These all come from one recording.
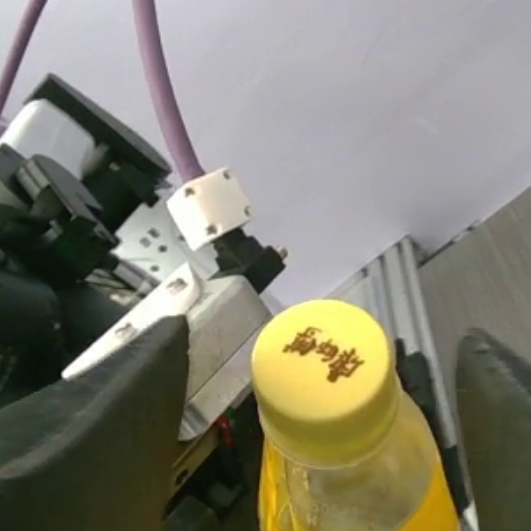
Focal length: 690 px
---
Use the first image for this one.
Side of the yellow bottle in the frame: right.
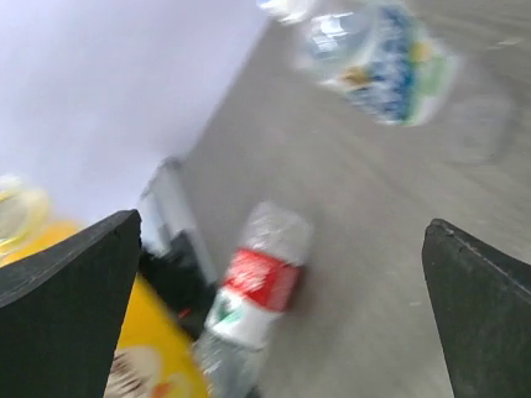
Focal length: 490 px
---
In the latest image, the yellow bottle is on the left.
